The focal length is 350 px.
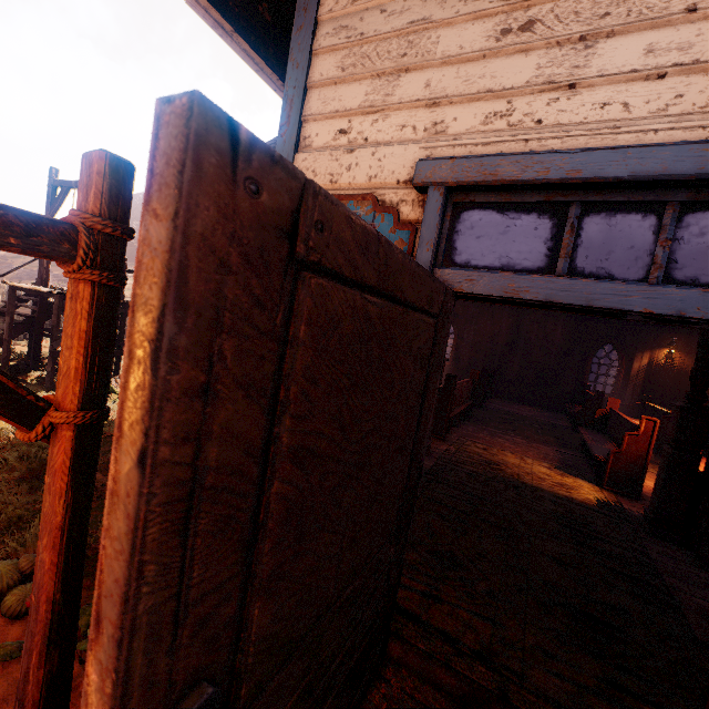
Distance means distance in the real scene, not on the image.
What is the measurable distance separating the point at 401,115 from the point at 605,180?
117 centimetres

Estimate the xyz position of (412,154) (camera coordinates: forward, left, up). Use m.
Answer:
(2.01, -0.33, 1.14)

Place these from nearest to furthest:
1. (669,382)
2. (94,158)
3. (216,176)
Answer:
(216,176) < (94,158) < (669,382)

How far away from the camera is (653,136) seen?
1.52 m

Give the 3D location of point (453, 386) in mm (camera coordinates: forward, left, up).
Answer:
(6883, -1925, -613)

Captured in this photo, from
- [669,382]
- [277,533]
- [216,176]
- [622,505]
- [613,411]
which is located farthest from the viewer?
[669,382]

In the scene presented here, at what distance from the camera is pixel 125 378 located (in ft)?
1.71

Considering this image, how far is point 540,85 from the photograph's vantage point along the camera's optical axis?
5.65ft

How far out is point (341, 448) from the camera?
1.03 m

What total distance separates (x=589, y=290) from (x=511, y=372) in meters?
14.1

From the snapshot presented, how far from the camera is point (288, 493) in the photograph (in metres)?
0.83

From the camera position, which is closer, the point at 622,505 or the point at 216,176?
the point at 216,176

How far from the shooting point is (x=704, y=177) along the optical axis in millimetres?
1355

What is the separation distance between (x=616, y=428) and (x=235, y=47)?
28.1 feet

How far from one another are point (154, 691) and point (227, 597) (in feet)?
0.53

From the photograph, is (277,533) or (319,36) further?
(319,36)

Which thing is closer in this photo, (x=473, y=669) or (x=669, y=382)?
(x=473, y=669)

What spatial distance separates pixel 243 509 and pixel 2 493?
19.3ft

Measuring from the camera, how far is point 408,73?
2.05 m

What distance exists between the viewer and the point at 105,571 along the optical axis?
1.78ft

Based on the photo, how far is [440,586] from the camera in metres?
2.81

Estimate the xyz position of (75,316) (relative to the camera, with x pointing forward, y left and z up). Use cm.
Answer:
(153, 120, 16)

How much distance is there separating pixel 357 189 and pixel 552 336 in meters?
14.0
